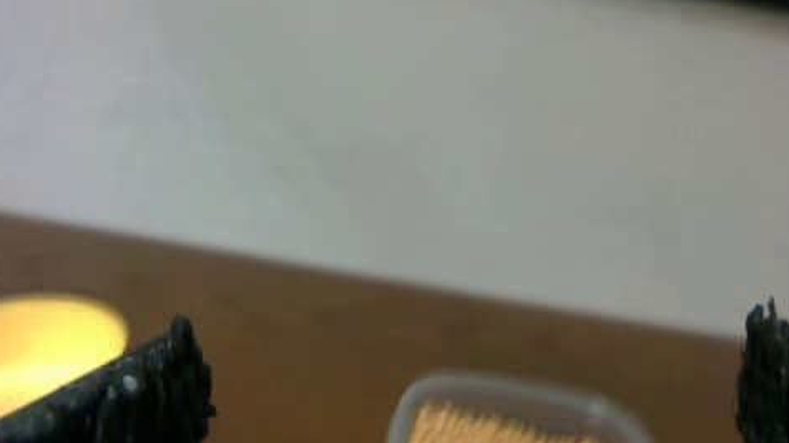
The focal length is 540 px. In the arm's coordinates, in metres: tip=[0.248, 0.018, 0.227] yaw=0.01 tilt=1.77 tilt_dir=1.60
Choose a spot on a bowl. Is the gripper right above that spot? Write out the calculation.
Bowl: at (22, 352)
Where the gripper would land: below the image
Error right in the image ≈ -0.251 m
Error up in the image ≈ 0.210 m
Image right, in the arm's axes = (cos(yaw), sin(yaw)) = (cos(0.01), sin(0.01)) = (1.000, 0.010)
Image up, in the arm's axes = (-sin(yaw), cos(yaw)) = (-0.010, 1.000)
Move = error right × image right + error up × image up = -0.251 × (1.000, 0.010) + 0.210 × (-0.010, 1.000) = (-0.253, 0.207) m
New position = tip + move = (0.248, 0.018) + (-0.253, 0.207) = (-0.005, 0.225) m
Distance to move = √((-0.253)² + 0.207²) = 0.327 m
Lined up (within 0.02 m)? 0.327 ≥ 0.02, so no
